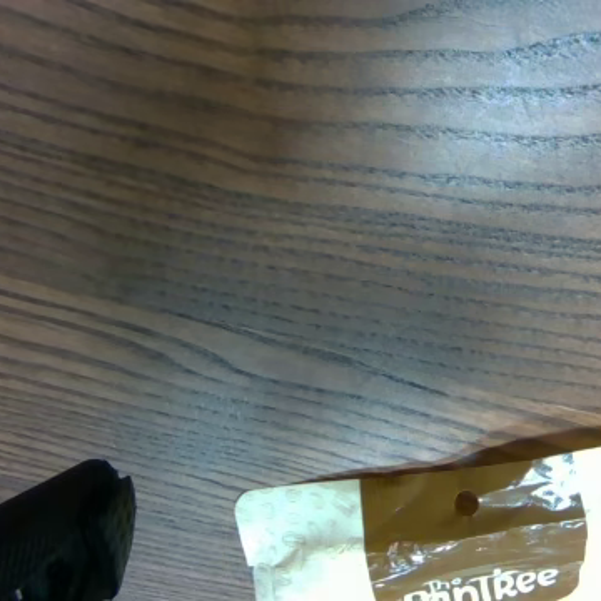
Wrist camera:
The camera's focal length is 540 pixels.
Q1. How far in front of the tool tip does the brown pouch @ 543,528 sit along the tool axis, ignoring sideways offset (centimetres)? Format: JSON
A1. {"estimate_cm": 5.2}

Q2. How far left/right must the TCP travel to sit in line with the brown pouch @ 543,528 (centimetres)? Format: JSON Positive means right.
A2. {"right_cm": 5.1}

